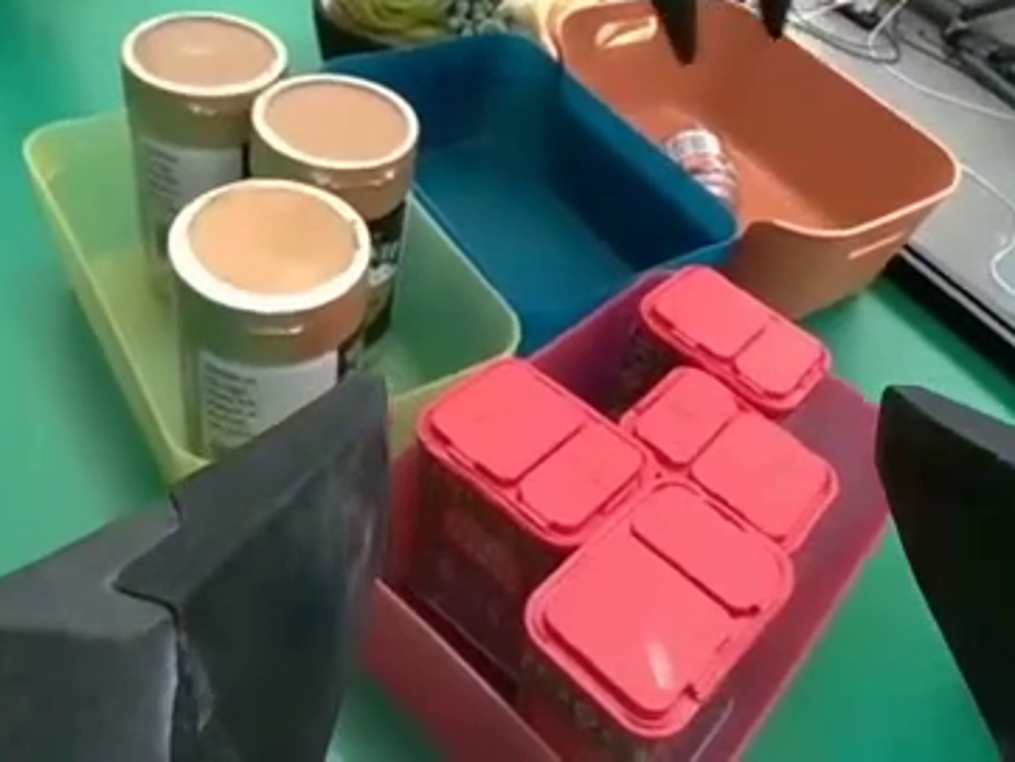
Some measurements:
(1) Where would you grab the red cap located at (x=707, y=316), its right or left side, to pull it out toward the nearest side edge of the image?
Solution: Right.
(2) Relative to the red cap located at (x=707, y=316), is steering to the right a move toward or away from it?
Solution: Toward.
